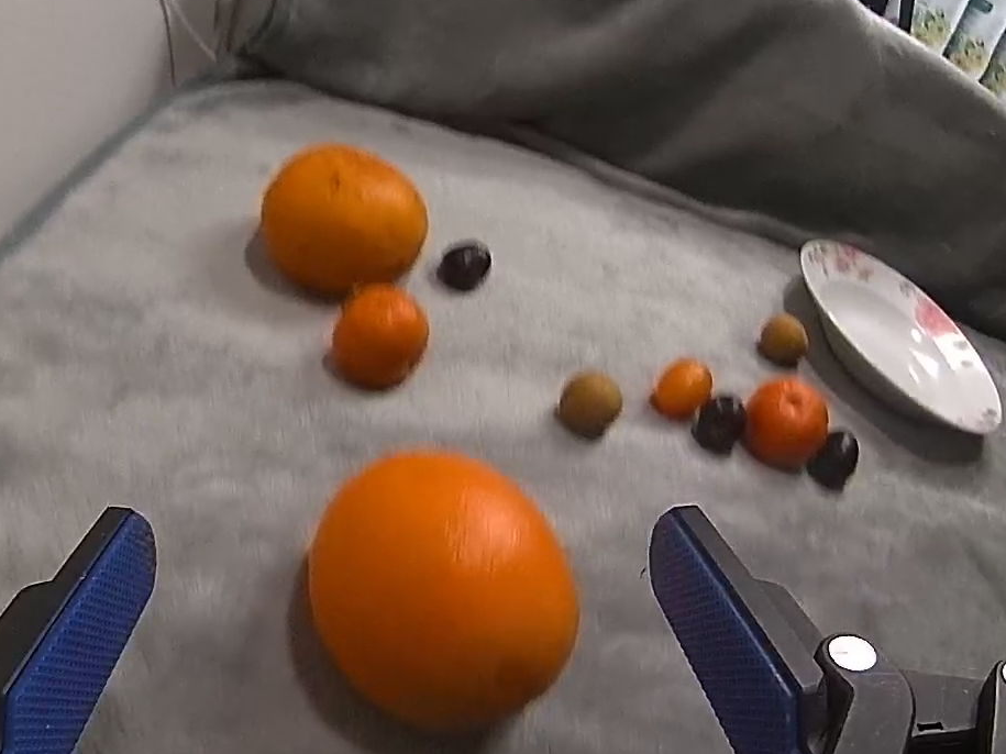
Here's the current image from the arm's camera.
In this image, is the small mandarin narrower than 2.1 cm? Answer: No
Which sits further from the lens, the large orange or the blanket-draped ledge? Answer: The blanket-draped ledge
